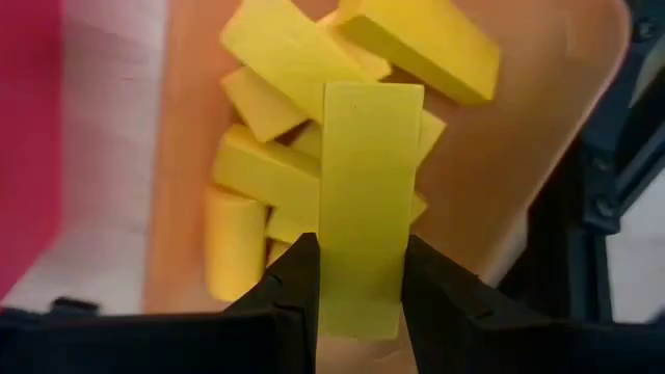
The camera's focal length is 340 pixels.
The real-world length of the yellow block at <375, 109> comes to approximately 67 mm.
The physical width of the yellow block at <375, 109> comes out to 23 mm.
The camera's distance to the yellow block at <375, 109> comes out to 79 mm.
